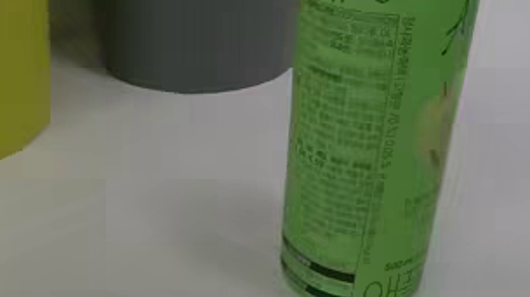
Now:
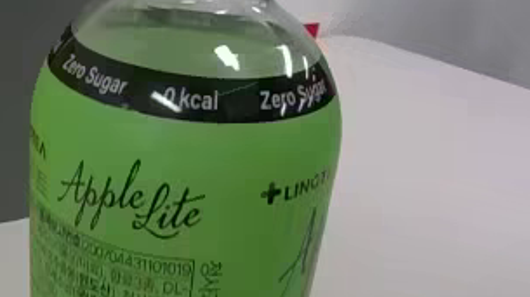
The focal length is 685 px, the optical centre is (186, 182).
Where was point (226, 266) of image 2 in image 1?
[417, 19]
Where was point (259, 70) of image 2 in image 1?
out of view
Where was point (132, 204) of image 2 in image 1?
out of view
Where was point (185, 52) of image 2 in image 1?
out of view
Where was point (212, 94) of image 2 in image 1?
out of view
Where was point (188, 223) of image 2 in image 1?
out of view
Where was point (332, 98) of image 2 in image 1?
out of view
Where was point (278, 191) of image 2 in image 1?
out of view
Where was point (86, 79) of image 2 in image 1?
out of view
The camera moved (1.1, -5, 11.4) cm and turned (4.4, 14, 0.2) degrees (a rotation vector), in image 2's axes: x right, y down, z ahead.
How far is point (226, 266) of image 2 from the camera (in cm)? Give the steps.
In image 1: (417, 19)
Lens distortion: small
Without the rotation = (417, 19) rotated by (-4.4, -14, -0.2) degrees = (239, 80)
Shift in y = 80 - 266 = -186 px
Pixels from centre = 80 - 182 = -102 px
Depth = (focal length * move down - pixels from centre * move ahead) / shift = (685 * (-5) - (-102) * 11.4) / (-186) = (-3425 - (-1162.8)) / (-186) = -2262.2 / (-186) = 12.2 cm
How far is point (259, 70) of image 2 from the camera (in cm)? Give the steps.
In image 1: out of view, so can't triangulate
Depth ~ 11.5 cm
